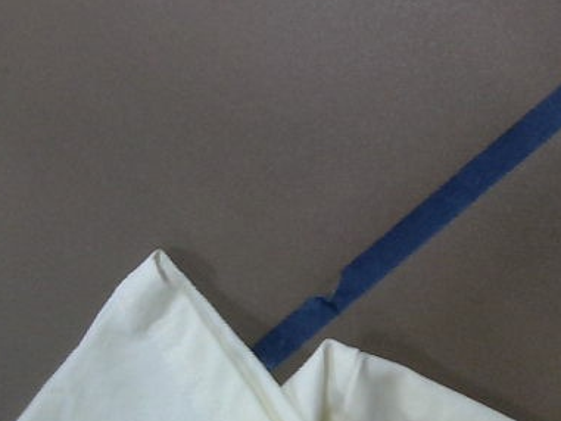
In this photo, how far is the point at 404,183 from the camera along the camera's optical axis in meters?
0.208

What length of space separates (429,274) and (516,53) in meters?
0.072

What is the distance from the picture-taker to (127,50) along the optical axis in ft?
0.790

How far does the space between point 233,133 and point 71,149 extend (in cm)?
6.0

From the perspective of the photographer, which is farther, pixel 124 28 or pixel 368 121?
pixel 124 28

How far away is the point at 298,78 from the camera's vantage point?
8.69 inches

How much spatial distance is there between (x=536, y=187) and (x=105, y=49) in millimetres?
153

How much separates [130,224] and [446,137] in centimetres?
11.0

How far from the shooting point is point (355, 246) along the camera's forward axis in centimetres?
21.1

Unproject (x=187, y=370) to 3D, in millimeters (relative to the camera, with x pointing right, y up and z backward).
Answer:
(-29, -51, -221)

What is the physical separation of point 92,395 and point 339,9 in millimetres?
150

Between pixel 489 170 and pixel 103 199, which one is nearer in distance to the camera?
pixel 489 170

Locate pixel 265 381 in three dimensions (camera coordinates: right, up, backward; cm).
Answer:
(-0.4, -5.3, -21.1)

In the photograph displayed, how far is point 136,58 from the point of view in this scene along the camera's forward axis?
0.239 meters

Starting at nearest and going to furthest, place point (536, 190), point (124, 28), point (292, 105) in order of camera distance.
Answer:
1. point (536, 190)
2. point (292, 105)
3. point (124, 28)

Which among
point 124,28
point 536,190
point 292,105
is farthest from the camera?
point 124,28

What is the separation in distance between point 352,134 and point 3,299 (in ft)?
0.449

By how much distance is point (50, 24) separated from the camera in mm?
251

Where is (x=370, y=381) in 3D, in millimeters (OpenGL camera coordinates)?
(27, -51, -202)

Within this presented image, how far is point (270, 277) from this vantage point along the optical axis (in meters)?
0.219

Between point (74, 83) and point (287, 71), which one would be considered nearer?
point (287, 71)

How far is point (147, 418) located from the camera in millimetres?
224

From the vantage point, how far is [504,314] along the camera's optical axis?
0.196m
